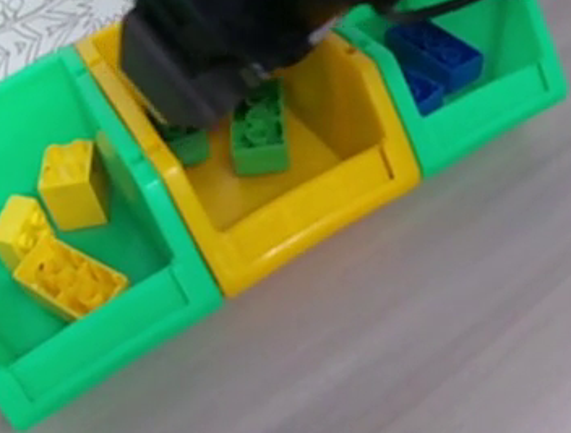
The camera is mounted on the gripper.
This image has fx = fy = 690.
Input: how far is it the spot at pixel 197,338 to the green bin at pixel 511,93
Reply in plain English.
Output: 22.3 cm
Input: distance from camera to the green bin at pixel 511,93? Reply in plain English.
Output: 37.4 cm from the camera.
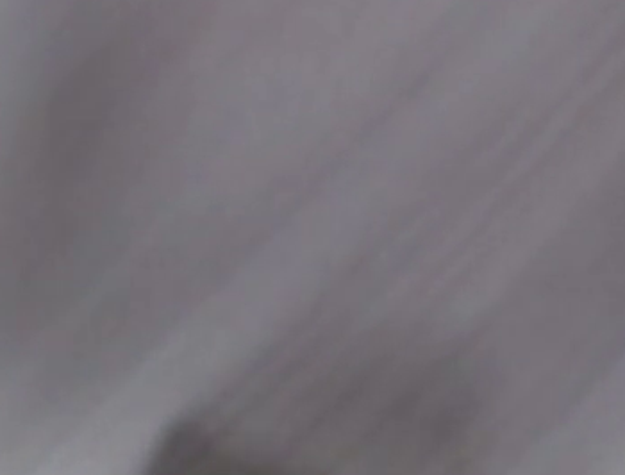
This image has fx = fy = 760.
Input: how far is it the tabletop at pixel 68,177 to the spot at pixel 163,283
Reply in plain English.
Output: 3.0 cm
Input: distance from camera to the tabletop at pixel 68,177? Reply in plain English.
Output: 14.9 cm from the camera.
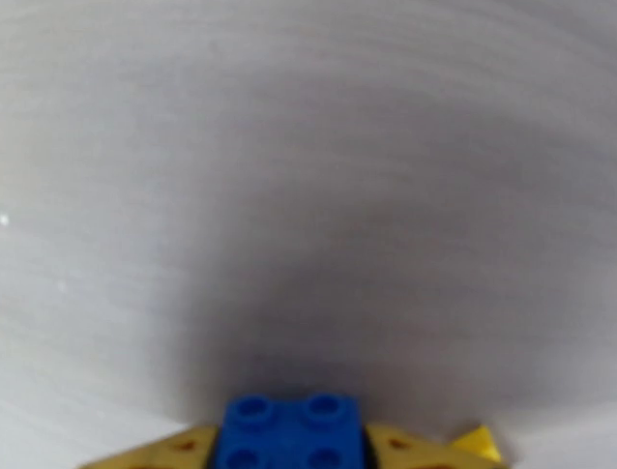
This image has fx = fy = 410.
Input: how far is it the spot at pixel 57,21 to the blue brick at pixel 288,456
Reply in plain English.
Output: 10.3 cm
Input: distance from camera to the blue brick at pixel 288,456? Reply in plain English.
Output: 7.2 cm from the camera.
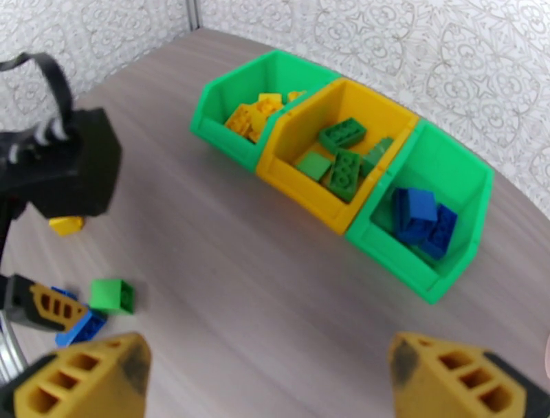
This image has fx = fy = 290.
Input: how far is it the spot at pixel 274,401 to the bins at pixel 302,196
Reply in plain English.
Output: 20.9 cm
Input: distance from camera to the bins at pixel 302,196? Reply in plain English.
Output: 29.9 cm from the camera.
